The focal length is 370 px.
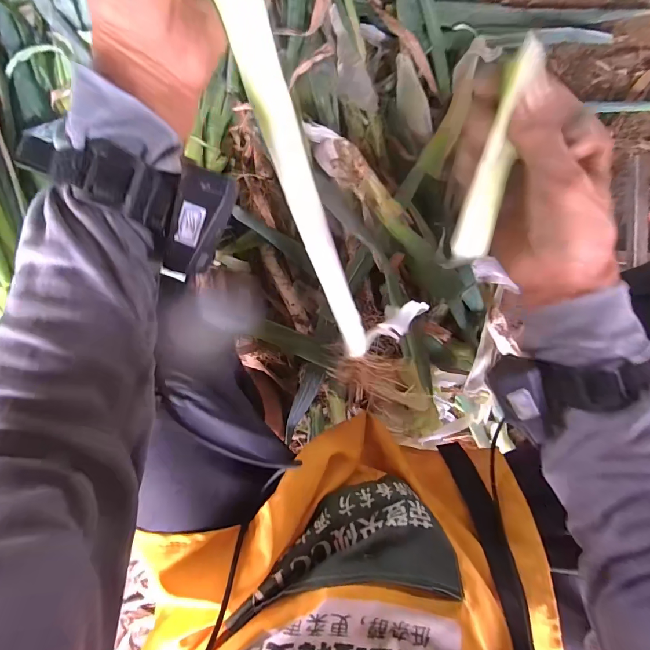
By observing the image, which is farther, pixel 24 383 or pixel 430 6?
pixel 430 6

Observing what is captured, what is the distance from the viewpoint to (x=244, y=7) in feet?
0.744

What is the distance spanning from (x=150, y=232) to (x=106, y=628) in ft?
0.771

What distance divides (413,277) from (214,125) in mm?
431

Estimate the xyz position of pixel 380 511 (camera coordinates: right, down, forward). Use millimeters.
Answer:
(55, 184, 367)

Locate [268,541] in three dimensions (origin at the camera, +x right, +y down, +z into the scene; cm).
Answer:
(-4.9, 19.0, 32.6)

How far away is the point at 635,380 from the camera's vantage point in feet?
0.829

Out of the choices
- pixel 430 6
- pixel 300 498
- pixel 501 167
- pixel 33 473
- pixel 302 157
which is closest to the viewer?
pixel 33 473

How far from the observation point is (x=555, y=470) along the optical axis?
0.302m

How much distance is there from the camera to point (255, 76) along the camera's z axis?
251 mm

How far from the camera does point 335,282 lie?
387mm

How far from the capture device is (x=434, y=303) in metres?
0.701

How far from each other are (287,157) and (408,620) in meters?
0.385

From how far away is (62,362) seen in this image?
209 millimetres

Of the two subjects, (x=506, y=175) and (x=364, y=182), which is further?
(x=364, y=182)

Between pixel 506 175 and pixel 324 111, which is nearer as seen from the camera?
pixel 506 175

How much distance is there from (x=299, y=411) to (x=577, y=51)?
3.166 feet

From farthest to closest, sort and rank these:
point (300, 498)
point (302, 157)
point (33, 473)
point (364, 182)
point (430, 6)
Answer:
point (430, 6)
point (364, 182)
point (300, 498)
point (302, 157)
point (33, 473)

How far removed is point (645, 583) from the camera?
252 mm

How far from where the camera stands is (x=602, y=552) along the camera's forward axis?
27.5 cm

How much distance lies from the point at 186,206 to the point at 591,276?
26.5cm

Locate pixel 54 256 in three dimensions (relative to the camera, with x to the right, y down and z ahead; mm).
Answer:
(-153, -39, 212)

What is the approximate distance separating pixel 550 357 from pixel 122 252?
0.303m
